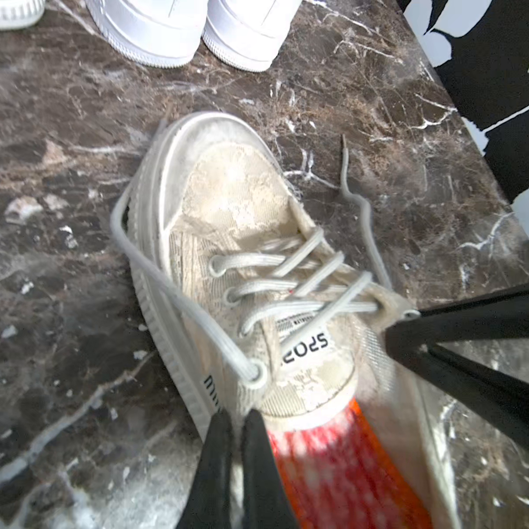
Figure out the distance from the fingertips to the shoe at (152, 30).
Estimated at 8.7 in.
